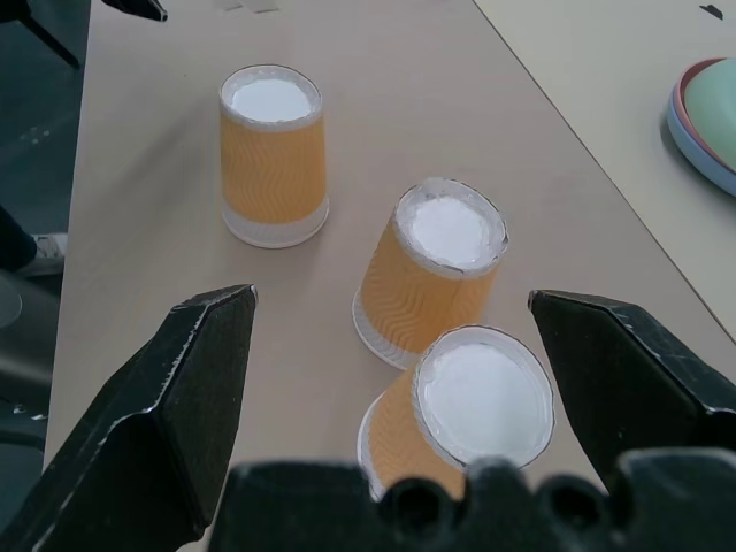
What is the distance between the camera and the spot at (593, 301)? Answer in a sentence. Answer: The distance from the camera to the spot at (593, 301) is 8.1 centimeters.
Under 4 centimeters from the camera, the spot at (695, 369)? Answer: No
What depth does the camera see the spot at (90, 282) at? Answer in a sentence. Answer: The spot at (90, 282) sits 24.2 centimeters from the camera.
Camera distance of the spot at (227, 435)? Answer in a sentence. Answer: In this image, the depth of the spot at (227, 435) is roughly 7.8 centimeters.
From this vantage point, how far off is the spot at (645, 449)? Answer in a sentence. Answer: The distance from the camera to the spot at (645, 449) is 6.6 centimeters.
